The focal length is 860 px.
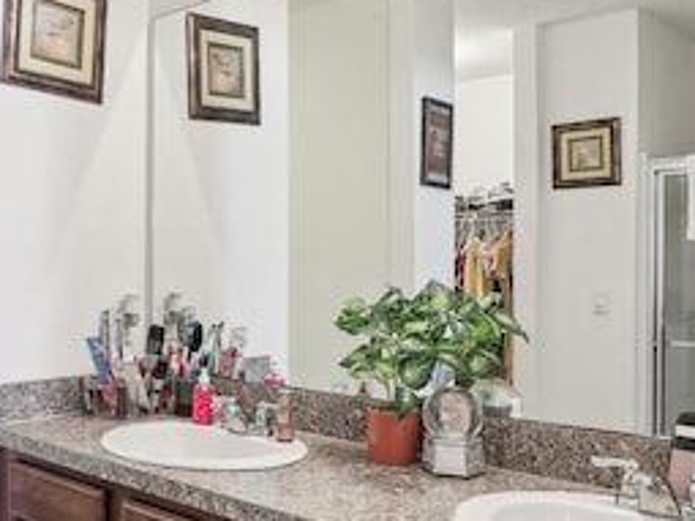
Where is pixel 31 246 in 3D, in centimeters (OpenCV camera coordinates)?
(-86, -4, 223)

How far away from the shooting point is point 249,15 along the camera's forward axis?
7.81ft

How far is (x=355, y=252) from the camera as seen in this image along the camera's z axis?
2.22 metres

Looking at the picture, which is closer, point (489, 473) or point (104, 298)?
point (489, 473)

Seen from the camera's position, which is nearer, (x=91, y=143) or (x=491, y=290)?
(x=491, y=290)

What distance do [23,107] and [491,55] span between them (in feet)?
3.89

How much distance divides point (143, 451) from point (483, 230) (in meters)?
0.95

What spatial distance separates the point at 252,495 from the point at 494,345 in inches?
24.9

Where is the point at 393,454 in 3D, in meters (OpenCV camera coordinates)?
(0.09, 0.42, 1.93)

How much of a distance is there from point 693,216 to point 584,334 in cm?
30

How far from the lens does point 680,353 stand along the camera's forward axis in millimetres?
1833

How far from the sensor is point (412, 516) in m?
1.54

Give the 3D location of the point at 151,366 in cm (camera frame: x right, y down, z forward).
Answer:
(-57, 31, 242)

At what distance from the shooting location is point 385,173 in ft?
7.16

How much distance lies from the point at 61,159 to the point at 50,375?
1.98 feet

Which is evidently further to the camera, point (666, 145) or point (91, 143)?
point (91, 143)

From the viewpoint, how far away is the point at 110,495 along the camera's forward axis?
184cm

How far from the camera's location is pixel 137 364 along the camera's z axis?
237 centimetres

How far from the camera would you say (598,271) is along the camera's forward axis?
6.30ft

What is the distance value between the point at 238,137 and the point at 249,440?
87 centimetres

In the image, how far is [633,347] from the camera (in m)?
1.87
